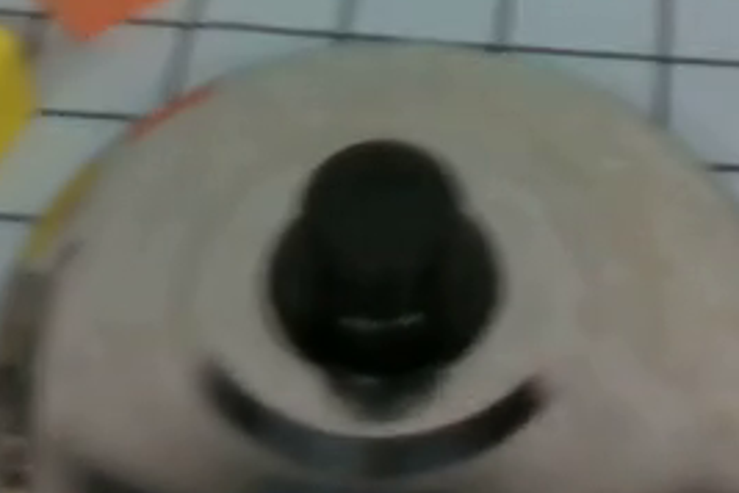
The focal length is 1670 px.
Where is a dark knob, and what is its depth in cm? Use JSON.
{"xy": [383, 281], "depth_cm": 36.3}
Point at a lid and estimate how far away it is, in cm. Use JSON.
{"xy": [394, 358], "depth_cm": 37.5}
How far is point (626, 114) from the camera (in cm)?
44.8
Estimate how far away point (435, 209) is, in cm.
37.1
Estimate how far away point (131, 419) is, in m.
0.380
